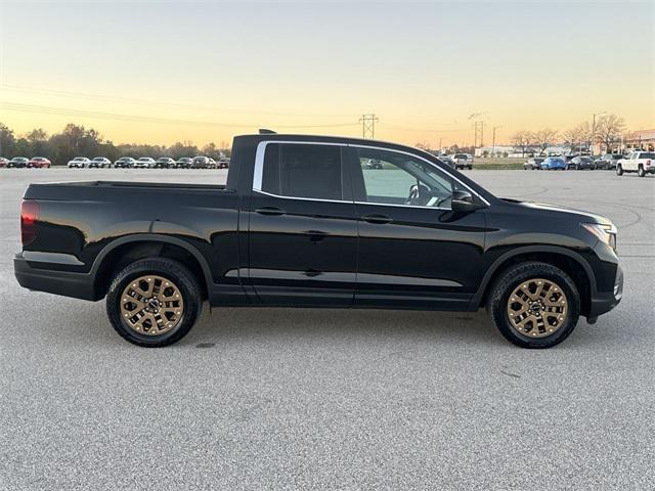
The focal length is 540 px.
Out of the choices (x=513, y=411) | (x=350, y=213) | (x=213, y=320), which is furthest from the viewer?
(x=213, y=320)

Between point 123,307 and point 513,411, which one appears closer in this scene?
point 513,411

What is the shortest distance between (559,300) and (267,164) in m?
2.87

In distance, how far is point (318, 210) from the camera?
4766 mm

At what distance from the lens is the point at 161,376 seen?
4.14 metres

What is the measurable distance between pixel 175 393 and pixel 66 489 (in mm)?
1172

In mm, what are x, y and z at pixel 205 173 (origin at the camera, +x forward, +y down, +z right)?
(53031, -7059, -11965)

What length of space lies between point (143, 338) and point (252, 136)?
2.05 m

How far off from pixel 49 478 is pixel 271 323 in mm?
2894

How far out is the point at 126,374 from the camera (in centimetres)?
418

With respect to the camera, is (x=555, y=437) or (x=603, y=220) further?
(x=603, y=220)

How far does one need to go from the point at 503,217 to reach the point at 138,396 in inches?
131

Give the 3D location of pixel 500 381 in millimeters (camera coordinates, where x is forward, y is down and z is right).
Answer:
(4113, 1029, 1316)

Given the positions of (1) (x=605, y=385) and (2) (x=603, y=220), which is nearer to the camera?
(1) (x=605, y=385)

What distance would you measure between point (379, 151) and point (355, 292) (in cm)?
129

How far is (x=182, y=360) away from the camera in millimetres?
4496

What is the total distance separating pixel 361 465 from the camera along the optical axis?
2.94 m

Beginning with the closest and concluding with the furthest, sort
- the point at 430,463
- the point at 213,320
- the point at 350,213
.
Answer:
the point at 430,463 < the point at 350,213 < the point at 213,320

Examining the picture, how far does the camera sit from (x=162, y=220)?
4.78 m

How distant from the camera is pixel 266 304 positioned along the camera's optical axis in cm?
493

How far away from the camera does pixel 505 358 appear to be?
4.60m

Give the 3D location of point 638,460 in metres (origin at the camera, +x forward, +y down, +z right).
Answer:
(3.02, 1.20, 1.73)

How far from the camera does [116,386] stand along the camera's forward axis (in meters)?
3.96
